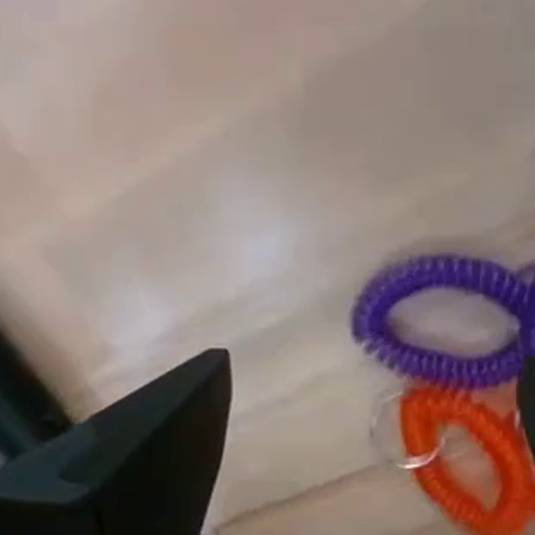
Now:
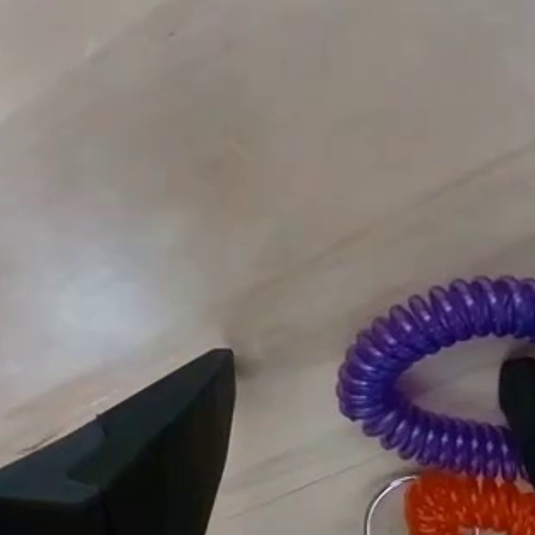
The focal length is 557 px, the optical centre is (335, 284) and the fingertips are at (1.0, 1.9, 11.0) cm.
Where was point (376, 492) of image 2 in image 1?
[376, 393]
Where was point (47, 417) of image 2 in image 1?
[167, 348]
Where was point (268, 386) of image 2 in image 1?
[309, 321]
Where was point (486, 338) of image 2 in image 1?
[439, 286]
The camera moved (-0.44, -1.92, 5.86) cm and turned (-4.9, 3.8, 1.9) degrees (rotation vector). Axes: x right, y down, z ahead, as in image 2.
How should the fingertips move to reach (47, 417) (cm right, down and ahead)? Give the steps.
Match in image 1: (167, 348)
Lens distortion: small
With the camera's turn undone = (167, 348) rotated by (4.9, -3.8, -1.9) degrees = (129, 307)
Disparity in y = 307 - 417 = -110 px
Pixels from centre = 307 - 284 = 23 px
Depth = (focal length · move down - pixels from centre · move ahead) / disparity = (557 · (-1.92) - 23 · 5.86) / (-110) = (-1069.44 - 134.78) / (-110) = -1204.22 / (-110) = 10.9 cm
Right of the camera = (x - centre x) · depth / focal length = (47 - 335) · 10.9 / 557 = -5.6 cm
Down from the camera = (y - centre y) · depth / focal length = (417 - 284) · 10.9 / 557 = 2.6 cm
Offset = (right, down, depth) - fingertips = (-5.6, 2.6, 10.9) - (1.0, 1.9, 11.0) = (-6.6, 0.7, -0.1) cm
Between the fingers? no
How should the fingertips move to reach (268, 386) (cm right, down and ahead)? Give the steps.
Match in image 1: (309, 321)
Lens distortion: small
With the camera's turn undone = (309, 321) rotated by (4.9, -3.8, -1.9) degrees = (272, 275)
Disparity in y = 275 - 386 = -111 px
Pixels from centre = 275 - 284 = -9 px
Depth = (focal length · move down - pixels from centre · move ahead) / disparity = (557 · (-1.92) - (-9) · 5.86) / (-111) = (-1069.44 - (-52.74)) / (-111) = -1016.7 / (-111) = 9.2 cm
Right of the camera = (x - centre x) · depth / focal length = (268 - 335) · 9.2 / 557 = -1.1 cm
Down from the camera = (y - centre y) · depth / focal length = (386 - 284) · 9.2 / 557 = 1.7 cm
Offset = (right, down, depth) - fingertips = (-1.1, 1.7, 9.2) - (1.0, 1.9, 11.0) = (-2.1, -0.2, -1.8) cm
Between the fingers? maybe
